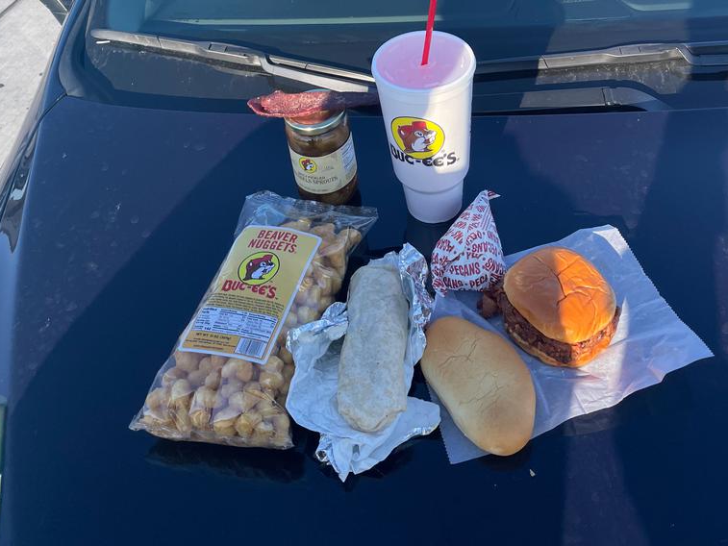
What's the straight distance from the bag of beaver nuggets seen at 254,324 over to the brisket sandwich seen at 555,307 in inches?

11.9

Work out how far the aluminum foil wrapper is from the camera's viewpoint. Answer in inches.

31.9

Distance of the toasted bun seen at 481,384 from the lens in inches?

30.7

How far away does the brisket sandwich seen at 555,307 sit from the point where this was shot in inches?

31.6

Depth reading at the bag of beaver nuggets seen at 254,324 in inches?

32.1

